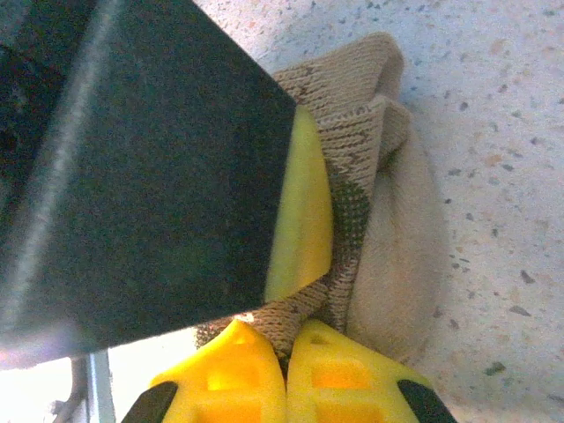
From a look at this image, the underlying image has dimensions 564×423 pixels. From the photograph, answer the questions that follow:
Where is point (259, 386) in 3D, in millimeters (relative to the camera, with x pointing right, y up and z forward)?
(-4, -32, 63)

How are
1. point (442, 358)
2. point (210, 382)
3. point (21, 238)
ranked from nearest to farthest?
1. point (21, 238)
2. point (210, 382)
3. point (442, 358)

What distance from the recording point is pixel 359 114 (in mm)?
78

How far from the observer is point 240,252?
0.053 meters

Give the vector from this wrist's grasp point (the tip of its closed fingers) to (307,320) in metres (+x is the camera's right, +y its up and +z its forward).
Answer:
(0.005, 0.008, -0.005)

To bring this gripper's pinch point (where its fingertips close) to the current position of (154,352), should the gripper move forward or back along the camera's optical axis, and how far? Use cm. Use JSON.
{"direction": "forward", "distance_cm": 8.3}

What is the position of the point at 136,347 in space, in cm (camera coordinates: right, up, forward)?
(-8.2, -7.4, 19.1)

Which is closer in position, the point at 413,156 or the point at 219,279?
the point at 219,279

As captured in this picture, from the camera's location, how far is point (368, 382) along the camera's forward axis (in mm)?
65

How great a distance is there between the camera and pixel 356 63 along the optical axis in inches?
3.26

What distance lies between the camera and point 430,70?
4.06 inches

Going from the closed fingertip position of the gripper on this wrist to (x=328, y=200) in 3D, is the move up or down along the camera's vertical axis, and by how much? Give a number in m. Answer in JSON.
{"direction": "up", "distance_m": 0.038}

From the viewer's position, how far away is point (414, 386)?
0.198ft

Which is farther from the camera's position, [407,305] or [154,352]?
[154,352]

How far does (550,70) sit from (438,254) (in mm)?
51

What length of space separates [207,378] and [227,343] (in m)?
0.013

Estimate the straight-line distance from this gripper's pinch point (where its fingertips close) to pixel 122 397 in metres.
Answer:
0.147

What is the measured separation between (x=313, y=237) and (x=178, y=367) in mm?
38

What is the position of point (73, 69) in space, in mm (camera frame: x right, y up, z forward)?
(-27, 19, 43)

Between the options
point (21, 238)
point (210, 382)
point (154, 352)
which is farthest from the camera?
point (154, 352)

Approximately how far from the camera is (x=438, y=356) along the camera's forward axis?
86 millimetres

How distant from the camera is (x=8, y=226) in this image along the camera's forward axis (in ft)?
0.129

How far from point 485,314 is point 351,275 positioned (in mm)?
32

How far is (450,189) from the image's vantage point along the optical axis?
92 millimetres

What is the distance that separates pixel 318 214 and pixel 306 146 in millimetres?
15

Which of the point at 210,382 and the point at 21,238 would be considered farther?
the point at 210,382

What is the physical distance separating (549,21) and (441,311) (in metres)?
0.076
